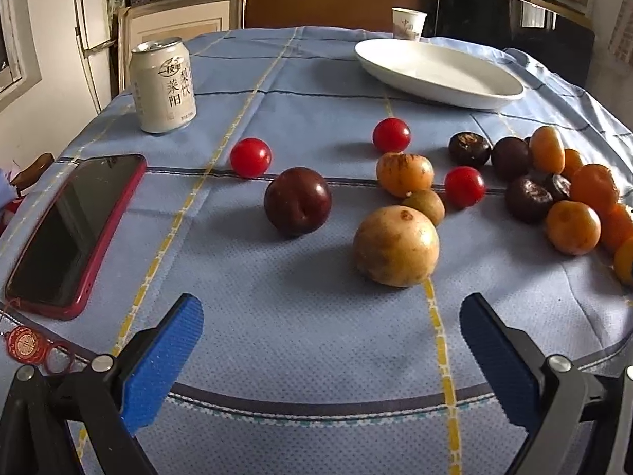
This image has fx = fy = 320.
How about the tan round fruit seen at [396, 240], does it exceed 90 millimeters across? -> Nope
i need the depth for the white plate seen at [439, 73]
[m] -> Around 0.456 meters.
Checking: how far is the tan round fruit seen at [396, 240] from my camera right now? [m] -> Its depth is about 0.148 meters.
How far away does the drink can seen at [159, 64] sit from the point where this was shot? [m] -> 0.236 meters.
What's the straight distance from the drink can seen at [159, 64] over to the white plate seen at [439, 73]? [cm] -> Looks like 40.7 centimeters.
